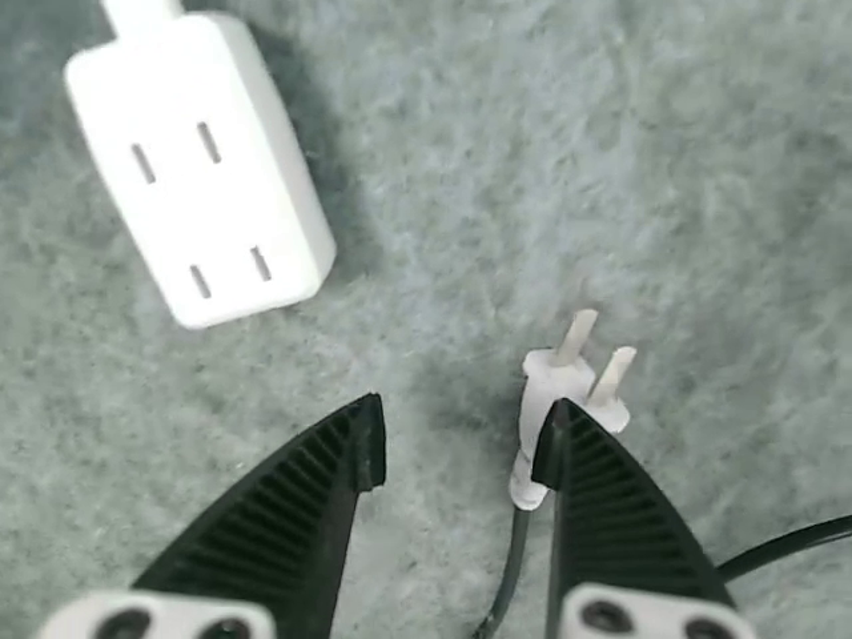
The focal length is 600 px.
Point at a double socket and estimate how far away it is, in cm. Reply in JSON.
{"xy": [201, 165], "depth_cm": 9.9}
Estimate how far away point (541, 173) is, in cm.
11.9
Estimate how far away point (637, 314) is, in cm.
13.3
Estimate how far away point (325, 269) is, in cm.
11.3
